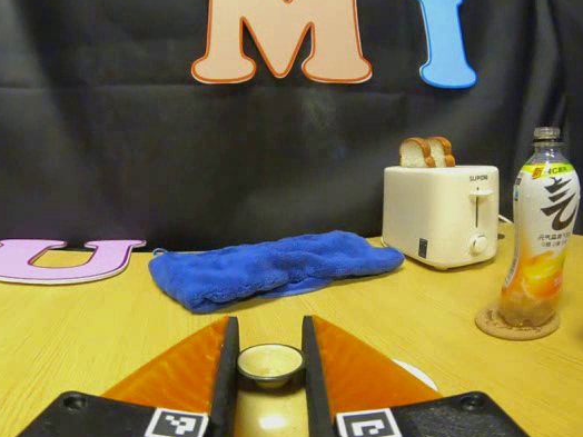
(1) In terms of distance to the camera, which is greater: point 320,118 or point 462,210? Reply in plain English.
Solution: Point 320,118 sits farther back.
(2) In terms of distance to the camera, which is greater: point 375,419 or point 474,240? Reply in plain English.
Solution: Point 474,240 sits farther back.
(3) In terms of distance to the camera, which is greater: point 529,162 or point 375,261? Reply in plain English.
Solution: Point 375,261 sits farther back.
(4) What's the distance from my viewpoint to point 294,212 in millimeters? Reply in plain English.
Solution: Maybe 747 millimeters.
